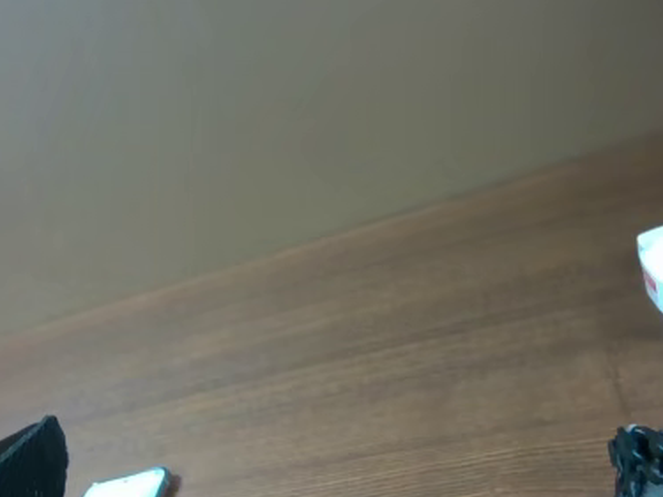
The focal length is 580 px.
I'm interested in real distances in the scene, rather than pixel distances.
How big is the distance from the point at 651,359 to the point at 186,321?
432mm

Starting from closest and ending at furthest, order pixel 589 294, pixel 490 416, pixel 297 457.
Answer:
pixel 490 416
pixel 297 457
pixel 589 294

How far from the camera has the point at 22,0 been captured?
0.565 meters

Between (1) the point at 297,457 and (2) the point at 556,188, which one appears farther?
(2) the point at 556,188

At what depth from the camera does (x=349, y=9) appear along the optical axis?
0.540 m

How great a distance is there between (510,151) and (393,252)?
16.4 centimetres

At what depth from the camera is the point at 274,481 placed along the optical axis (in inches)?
13.98

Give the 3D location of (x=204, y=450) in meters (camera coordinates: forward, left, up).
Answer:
(0.408, 0.090, -0.142)

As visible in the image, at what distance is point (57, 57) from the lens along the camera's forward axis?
588mm

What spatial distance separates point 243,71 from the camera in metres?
0.576

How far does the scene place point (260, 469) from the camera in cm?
37.1

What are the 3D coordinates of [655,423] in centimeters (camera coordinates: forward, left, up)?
(29.0, -16.6, -9.0)

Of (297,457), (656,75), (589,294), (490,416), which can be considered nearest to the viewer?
(490,416)

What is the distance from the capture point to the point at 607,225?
46.0cm

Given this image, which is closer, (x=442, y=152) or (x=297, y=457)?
(x=297, y=457)

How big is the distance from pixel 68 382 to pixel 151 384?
0.123 meters

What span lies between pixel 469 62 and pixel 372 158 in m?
0.136

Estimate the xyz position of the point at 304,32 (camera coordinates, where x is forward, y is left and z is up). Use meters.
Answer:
(0.553, 0.025, 0.209)

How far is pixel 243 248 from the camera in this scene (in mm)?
669

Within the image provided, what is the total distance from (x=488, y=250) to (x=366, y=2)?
10.14 inches

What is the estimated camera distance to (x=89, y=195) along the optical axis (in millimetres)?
657

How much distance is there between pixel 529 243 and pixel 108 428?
0.383 metres

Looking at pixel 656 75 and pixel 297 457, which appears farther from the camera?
pixel 656 75
